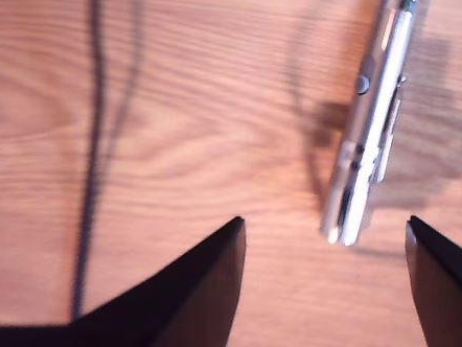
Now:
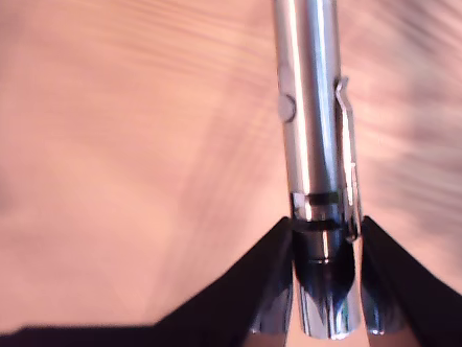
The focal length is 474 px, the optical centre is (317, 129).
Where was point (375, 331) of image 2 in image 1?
on the gripper
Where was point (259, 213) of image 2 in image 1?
[119, 272]
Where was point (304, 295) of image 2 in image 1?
moved
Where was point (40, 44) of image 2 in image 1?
out of view
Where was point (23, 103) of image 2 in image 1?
out of view
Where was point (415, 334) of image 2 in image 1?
on the gripper
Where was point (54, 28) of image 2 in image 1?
out of view
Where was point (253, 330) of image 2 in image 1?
on the gripper
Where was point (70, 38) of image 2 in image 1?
out of view
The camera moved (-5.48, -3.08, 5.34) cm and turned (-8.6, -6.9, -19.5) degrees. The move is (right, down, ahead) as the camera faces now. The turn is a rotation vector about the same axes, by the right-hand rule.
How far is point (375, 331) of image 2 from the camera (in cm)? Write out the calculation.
Match in image 1: it moves with the camera, so can't triangulate
Depth by eye ~ 10.5 cm
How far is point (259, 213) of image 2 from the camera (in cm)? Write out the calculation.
Match in image 1: (119, 272)
Lens distortion: small
Without the rotation = (119, 272) rotated by (8.6, 6.9, 19.5) degrees = (164, 135)
Parallax in x = 164 - 259 = -95 px
Pixels from centre = 164 - 317 = -153 px
Depth = (focal length * move right - pixels from centre * move ahead) / parallax = (474 * (-5.48) - (-153) * 5.34) / (-95) = (-2597.52 - (-817.02)) / (-95) = -1780.5 / (-95) = 18.7 cm
